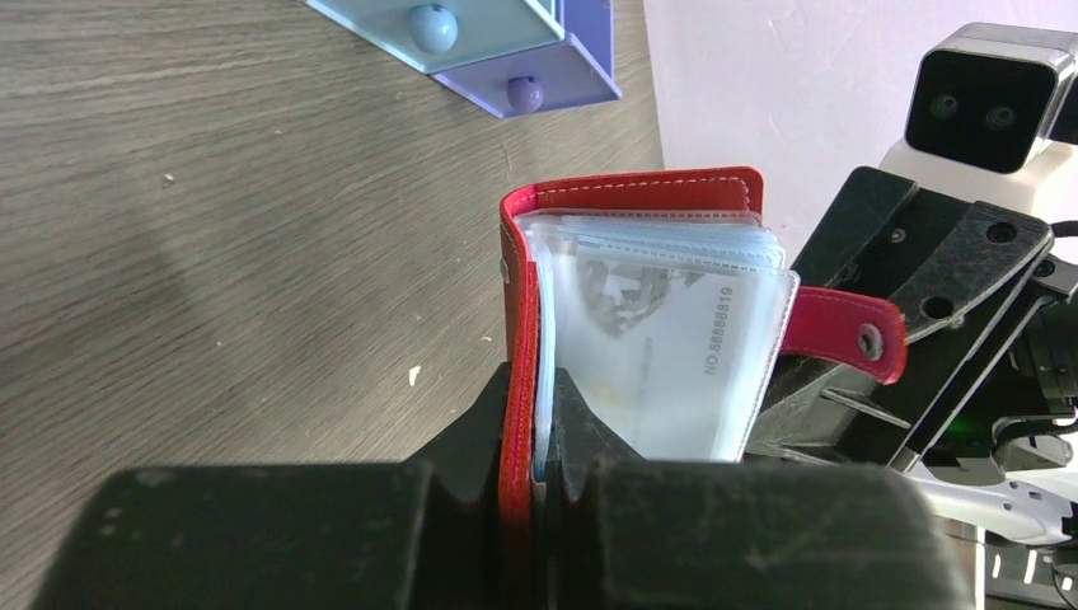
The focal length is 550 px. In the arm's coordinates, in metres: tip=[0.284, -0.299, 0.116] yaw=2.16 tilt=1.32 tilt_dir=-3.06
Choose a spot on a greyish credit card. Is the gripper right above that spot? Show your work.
Greyish credit card: pixel (661, 364)
Where the gripper would land: (527, 374)
Gap right in the image: about 0.001 m
Gap up in the image: about 0.002 m
Image right, in the arm's axes = (cos(yaw), sin(yaw)) = (cos(2.16), sin(2.16)) = (-0.556, 0.831)
Image up, in the arm's axes = (-sin(yaw), cos(yaw)) = (-0.831, -0.556)
Move = gap right * image right + gap up * image up = 0.001 * (-0.556, 0.831) + 0.002 * (-0.831, -0.556) = (-0.002, 0.000) m
Target = tip + move = (0.284, -0.299) + (-0.002, 0.000) = (0.282, -0.299) m
Length of the move = sqrt((-0.002)^2 + 0.000^2) = 0.002 m
Lined up (within 0.02 m)? 0.002 < 0.02, so yes
